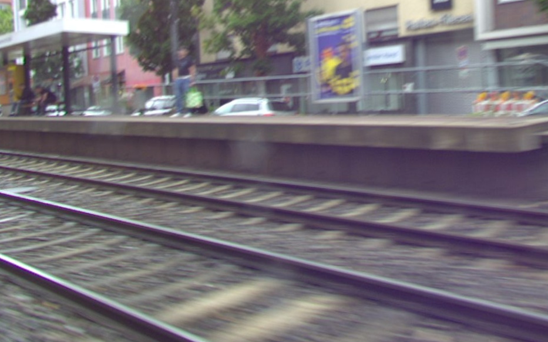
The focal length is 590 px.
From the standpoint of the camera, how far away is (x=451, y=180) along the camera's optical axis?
8855 millimetres

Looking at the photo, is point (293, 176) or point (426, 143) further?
point (293, 176)

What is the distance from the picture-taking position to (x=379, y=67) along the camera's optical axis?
11.6 metres

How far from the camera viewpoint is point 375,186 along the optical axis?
373 inches

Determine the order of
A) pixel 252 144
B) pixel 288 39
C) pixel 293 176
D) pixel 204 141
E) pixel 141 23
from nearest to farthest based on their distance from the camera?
pixel 293 176
pixel 252 144
pixel 204 141
pixel 288 39
pixel 141 23

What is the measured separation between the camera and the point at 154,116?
15344 mm

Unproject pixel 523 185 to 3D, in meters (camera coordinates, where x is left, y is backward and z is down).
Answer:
(-3.53, -7.99, 0.22)

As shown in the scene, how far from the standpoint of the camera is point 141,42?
1156 inches

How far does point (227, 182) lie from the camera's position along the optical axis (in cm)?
1062

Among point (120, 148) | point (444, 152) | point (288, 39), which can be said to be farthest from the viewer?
point (288, 39)

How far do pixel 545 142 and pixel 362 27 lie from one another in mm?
5098

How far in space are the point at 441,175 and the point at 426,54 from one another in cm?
1529

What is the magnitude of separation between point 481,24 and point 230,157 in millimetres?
11488

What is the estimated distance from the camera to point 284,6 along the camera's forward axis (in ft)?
75.1

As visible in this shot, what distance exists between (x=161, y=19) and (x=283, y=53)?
247 inches

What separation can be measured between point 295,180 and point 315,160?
5.48 feet

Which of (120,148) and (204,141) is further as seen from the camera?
(120,148)

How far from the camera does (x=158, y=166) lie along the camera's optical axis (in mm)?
12392

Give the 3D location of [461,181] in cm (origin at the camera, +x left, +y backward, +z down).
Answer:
(-287, -874, 17)

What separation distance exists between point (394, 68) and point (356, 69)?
920 mm

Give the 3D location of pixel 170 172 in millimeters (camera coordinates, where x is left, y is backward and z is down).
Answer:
(1997, -12040, 0)

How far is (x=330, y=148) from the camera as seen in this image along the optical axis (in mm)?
10700
